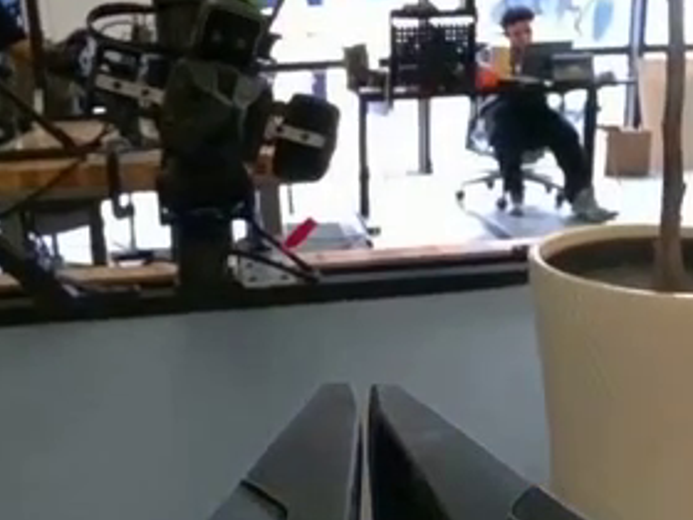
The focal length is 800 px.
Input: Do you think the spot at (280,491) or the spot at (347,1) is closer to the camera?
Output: the spot at (280,491)
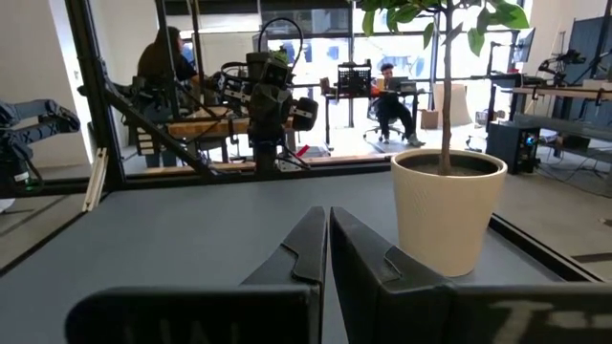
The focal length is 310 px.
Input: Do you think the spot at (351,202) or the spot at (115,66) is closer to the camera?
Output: the spot at (351,202)
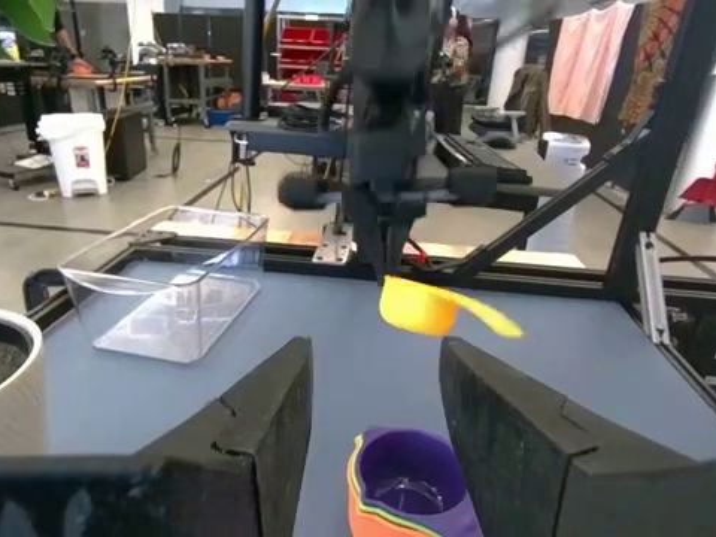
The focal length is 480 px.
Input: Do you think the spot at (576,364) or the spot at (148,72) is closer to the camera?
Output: the spot at (576,364)
